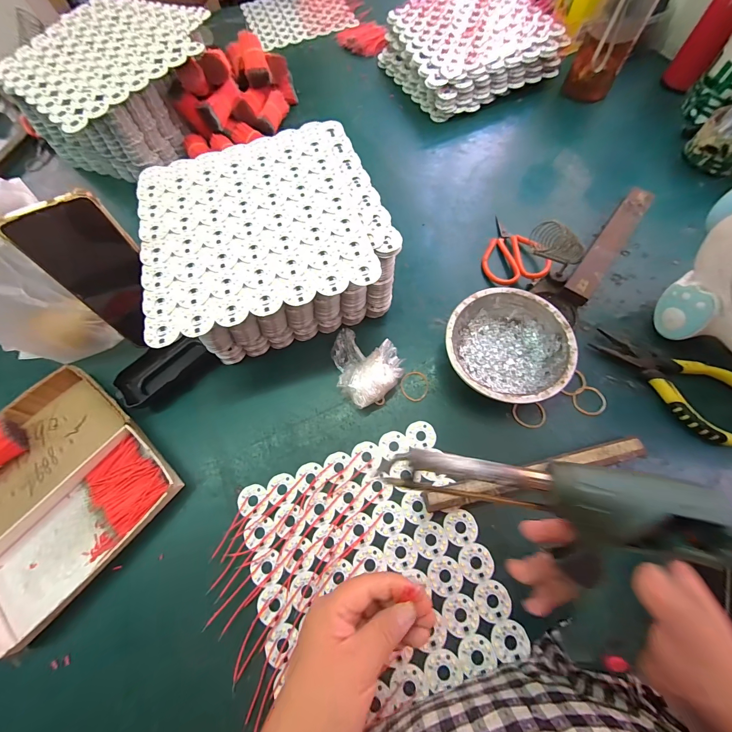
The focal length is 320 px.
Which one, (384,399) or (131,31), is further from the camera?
(131,31)

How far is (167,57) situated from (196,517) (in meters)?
0.56

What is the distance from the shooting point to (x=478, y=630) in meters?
0.27

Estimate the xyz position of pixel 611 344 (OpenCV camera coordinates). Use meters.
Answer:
(0.275, -0.024, 0.356)

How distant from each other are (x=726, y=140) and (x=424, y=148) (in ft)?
1.23

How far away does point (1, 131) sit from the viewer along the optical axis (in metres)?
0.57

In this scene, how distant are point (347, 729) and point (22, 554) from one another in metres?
0.35

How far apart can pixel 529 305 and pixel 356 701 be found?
365mm

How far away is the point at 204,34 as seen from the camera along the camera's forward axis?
22.69 inches

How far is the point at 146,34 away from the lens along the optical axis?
1.409 ft

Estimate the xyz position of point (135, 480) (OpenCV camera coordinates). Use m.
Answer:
(-0.236, 0.118, 0.326)

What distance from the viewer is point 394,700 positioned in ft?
0.84

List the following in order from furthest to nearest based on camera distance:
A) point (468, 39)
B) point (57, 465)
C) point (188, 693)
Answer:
1. point (468, 39)
2. point (57, 465)
3. point (188, 693)

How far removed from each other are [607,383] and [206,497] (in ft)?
1.46

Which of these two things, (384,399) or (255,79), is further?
(255,79)

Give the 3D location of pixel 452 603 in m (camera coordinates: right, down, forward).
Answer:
(0.076, 0.210, 0.280)

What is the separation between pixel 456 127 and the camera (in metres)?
0.51

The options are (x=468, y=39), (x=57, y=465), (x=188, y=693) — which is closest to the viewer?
(x=188, y=693)

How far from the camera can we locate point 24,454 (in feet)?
1.14

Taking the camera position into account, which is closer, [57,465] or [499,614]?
[499,614]

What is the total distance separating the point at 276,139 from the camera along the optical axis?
1.197 ft

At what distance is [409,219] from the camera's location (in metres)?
0.45

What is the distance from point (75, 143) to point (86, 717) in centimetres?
68.7
